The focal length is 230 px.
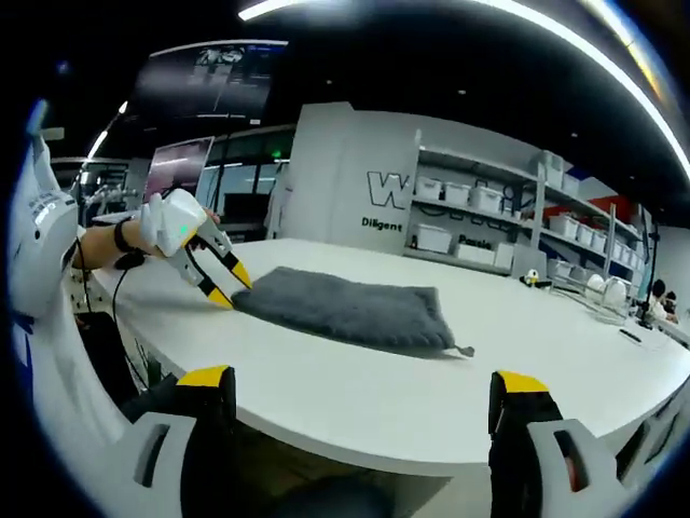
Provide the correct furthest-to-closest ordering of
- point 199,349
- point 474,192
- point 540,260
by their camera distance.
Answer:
point 474,192, point 540,260, point 199,349

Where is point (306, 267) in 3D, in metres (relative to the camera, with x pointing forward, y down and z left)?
(0.678, -0.004, 0.151)

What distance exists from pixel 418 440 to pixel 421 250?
7.730 ft

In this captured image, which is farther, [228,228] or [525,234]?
[525,234]

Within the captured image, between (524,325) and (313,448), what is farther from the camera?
(524,325)

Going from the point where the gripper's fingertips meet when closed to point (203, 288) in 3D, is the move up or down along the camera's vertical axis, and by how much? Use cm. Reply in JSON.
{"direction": "up", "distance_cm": 2.6}

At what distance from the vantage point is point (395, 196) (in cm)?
282.6

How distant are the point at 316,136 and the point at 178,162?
8.706 ft

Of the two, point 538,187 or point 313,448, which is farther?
point 538,187

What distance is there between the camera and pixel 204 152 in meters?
0.511

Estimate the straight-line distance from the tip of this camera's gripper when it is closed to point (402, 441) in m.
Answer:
0.082

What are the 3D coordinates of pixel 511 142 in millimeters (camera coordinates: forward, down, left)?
(2355, -1807, -2227)

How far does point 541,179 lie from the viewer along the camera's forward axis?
5.888ft

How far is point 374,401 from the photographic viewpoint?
0.182m

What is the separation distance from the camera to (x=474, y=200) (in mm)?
2164

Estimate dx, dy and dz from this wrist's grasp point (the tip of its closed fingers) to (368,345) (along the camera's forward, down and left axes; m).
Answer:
(0.159, 0.046, -0.004)

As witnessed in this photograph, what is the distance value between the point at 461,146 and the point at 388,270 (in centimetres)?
272.7

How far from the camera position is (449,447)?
127mm

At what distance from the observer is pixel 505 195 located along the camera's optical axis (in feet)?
8.256

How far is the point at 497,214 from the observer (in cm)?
201.4

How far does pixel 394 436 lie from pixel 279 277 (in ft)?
1.105

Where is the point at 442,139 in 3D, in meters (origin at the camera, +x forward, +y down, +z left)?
(2.590, -1.747, -1.163)

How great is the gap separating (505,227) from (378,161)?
6.285ft

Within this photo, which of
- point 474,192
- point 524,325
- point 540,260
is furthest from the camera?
point 474,192

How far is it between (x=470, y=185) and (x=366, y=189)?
1401 millimetres

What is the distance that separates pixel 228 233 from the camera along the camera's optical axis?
2.261 meters

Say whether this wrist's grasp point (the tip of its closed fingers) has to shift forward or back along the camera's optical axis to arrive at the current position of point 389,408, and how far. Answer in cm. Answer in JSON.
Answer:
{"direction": "forward", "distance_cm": 4.8}
